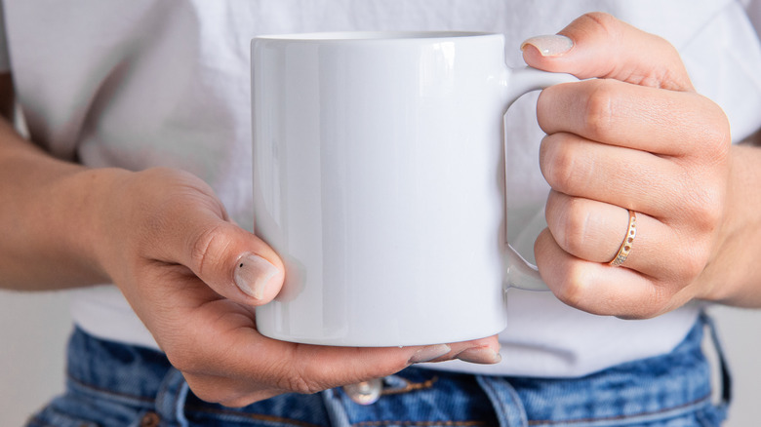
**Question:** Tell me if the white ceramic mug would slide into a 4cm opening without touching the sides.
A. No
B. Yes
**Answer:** A.

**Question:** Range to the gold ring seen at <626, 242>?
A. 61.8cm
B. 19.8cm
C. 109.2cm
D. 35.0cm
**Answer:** D.

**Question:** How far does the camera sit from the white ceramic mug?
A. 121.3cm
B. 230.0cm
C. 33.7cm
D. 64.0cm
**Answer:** C.

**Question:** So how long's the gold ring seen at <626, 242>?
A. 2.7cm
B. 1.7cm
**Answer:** B.

